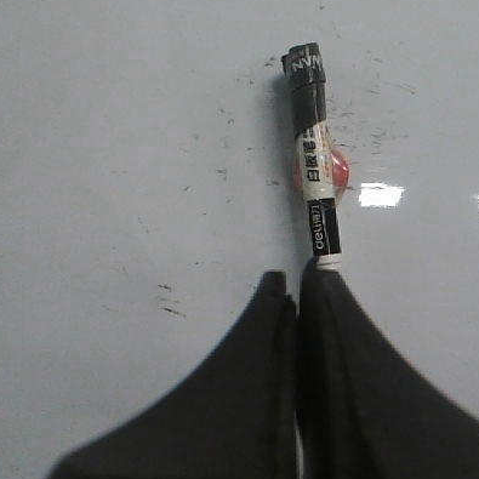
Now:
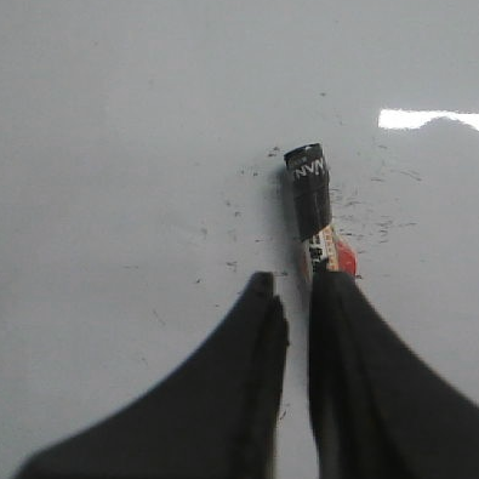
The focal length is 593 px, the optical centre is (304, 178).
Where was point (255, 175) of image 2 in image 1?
[250, 83]
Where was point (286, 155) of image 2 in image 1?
[283, 57]
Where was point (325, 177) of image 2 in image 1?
[321, 74]
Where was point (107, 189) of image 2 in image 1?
[100, 92]
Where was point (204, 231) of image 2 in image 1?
[196, 137]
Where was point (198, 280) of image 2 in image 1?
[186, 187]
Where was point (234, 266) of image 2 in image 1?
[224, 173]
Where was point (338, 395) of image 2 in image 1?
on the gripper
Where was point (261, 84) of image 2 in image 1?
out of view
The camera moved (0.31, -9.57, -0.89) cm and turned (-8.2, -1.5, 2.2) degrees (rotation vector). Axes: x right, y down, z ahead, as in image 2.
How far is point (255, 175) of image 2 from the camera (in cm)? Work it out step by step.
In image 1: (250, 83)
Lens distortion: small
Corrected for the turn = (250, 83) rotated by (8.2, 1.5, -2.2) degrees = (259, -4)
Shift in y = -4 - 175 = -179 px
Pixels from centre = -4 - 178 = -182 px
Depth = (focal length × move down - pixels from centre × move ahead) / shift = (593 × (-9.57) - (-182) × (-0.89)) / (-179) = (-5675.01 - 161.98) / (-179) = -5836.99 / (-179) = 32.6 cm
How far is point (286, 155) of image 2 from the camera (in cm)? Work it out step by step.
In image 1: (283, 57)
Lens distortion: small
Corrected for the turn = (283, 57) rotated by (8.2, 1.5, -2.2) degrees = (292, -34)
Shift in y = -34 - 155 = -189 px
Pixels from centre = -34 - 178 = -212 px
Depth = (focal length × move down - pixels from centre × move ahead) / shift = (593 × (-9.57) - (-212) × (-0.89)) / (-189) = (-5675.01 - 188.68) / (-189) = -5863.69 / (-189) = 31.0 cm
